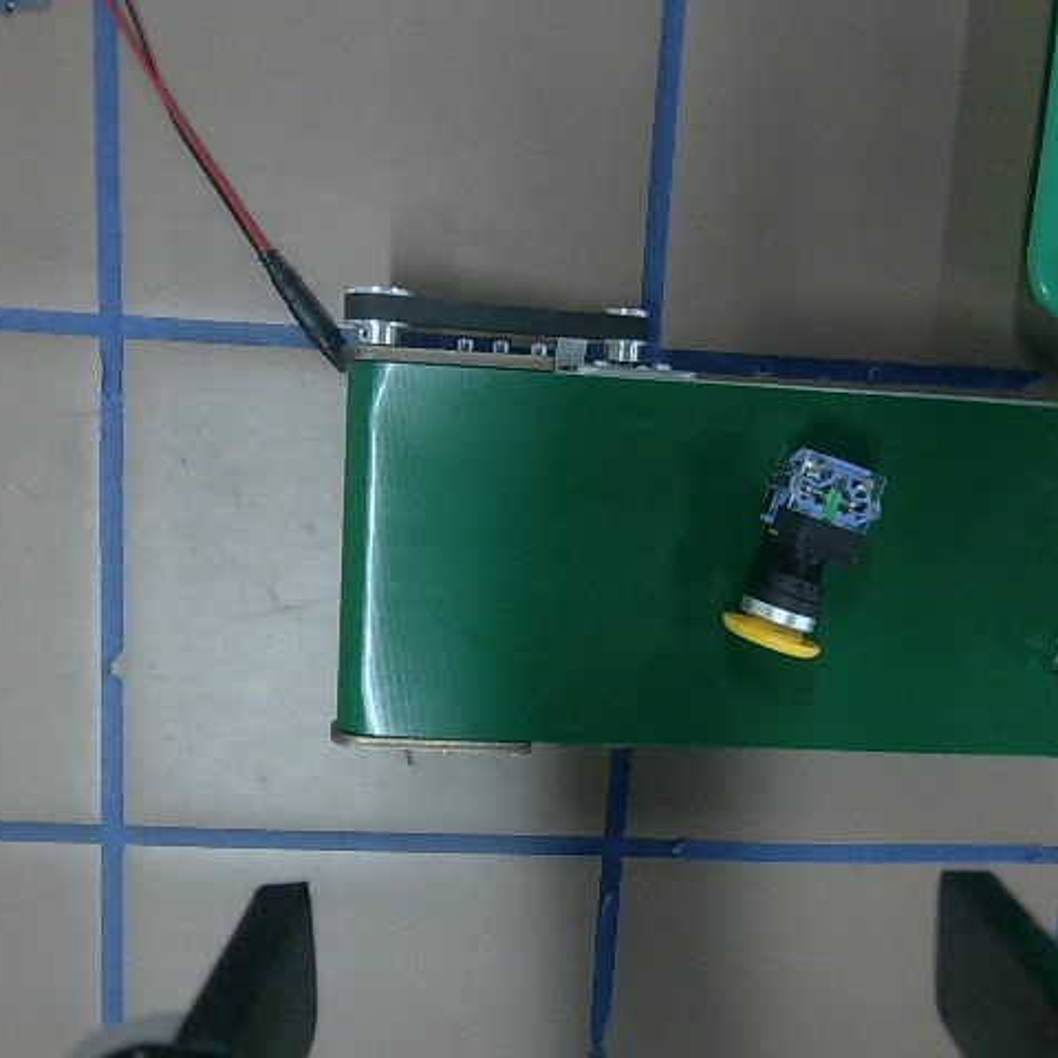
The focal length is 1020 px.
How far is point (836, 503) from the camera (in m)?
0.392
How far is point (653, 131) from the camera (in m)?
0.447
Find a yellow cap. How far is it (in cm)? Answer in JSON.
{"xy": [748, 627], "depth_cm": 39.8}
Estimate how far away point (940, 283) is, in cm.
46.7
